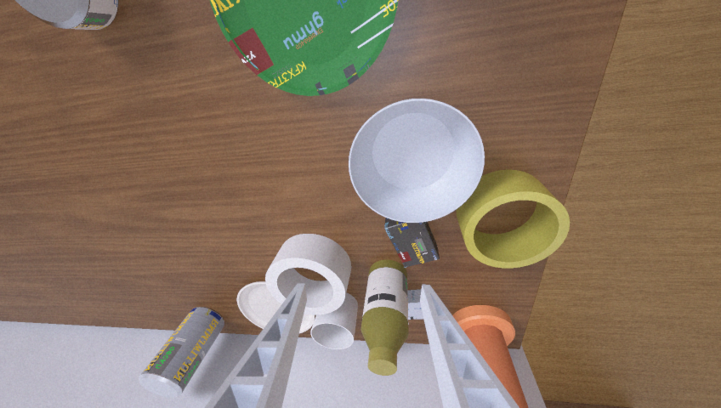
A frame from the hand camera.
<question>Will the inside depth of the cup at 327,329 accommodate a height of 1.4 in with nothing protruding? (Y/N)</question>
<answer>Y</answer>
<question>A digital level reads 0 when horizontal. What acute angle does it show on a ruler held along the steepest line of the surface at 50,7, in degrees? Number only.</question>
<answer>0</answer>
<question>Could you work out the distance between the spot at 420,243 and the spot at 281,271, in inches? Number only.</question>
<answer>6.9</answer>
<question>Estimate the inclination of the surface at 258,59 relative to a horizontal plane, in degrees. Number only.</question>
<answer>26</answer>
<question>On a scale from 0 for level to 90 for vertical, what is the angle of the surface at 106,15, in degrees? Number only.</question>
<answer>90</answer>
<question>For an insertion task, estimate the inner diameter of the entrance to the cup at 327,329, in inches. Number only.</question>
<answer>2.4</answer>
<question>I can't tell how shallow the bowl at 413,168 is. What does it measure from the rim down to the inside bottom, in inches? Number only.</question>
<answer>1.5</answer>
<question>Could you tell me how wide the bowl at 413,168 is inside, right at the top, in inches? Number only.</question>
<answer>4.6</answer>
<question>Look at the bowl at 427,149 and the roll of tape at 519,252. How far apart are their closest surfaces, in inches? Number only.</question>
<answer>0.6</answer>
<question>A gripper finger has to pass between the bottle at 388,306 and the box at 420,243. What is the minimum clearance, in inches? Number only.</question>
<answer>0.7</answer>
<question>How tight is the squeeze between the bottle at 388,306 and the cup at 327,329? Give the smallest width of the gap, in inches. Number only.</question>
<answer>1.9</answer>
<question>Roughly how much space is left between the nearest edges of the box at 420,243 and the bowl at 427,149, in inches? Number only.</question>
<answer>0.5</answer>
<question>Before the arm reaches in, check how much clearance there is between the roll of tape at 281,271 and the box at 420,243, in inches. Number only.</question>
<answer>2.9</answer>
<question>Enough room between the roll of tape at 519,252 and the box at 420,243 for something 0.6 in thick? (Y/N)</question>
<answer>Y</answer>
